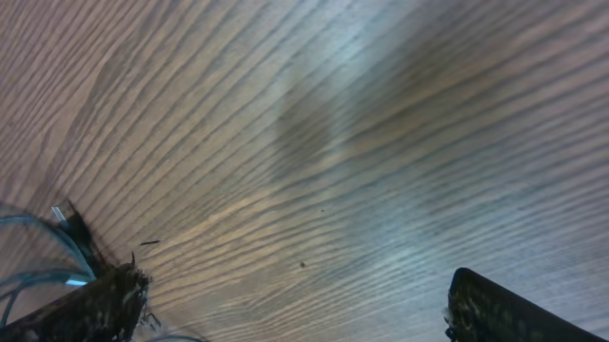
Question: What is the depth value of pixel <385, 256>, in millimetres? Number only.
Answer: 194

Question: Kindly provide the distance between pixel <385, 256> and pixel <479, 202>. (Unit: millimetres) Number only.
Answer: 63

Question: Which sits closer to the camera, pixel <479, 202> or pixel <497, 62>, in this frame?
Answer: pixel <497, 62>

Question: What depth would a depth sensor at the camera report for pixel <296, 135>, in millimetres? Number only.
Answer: 179

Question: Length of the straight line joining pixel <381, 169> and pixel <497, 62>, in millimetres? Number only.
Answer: 75

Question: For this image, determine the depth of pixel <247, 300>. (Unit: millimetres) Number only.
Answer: 242

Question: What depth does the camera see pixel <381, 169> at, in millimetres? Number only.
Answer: 174

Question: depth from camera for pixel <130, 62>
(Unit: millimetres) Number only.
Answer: 188

